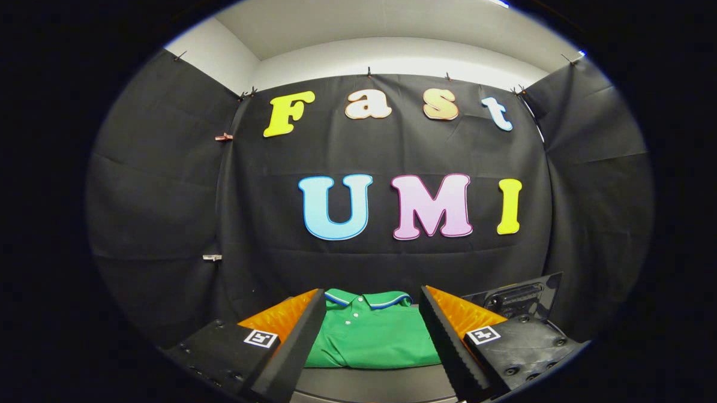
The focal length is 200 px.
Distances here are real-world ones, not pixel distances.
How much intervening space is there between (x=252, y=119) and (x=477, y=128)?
140.9 centimetres

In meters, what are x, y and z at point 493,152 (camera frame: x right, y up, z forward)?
(0.757, 0.335, 0.894)

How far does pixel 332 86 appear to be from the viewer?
40.97 inches

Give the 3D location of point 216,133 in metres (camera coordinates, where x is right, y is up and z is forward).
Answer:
(-0.921, 0.509, 0.948)

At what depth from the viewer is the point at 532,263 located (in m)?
0.782

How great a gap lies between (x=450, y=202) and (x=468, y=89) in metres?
0.930

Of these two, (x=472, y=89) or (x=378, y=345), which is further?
(x=472, y=89)

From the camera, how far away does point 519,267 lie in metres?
0.795

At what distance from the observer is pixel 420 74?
40.08 inches

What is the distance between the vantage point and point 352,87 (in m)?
1.024

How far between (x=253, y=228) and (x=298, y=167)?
465 mm

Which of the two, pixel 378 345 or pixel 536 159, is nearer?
pixel 378 345

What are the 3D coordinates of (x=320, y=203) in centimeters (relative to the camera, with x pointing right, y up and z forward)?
(-19.0, -1.1, 95.8)

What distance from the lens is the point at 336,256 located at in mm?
923

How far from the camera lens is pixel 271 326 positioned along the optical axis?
3.37 inches

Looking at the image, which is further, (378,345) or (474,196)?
(474,196)

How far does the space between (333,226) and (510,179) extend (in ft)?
3.357

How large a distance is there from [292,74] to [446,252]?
1.707 m

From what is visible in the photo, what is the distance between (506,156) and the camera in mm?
882

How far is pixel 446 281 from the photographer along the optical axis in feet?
2.776

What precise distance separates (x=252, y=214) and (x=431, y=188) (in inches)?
38.16
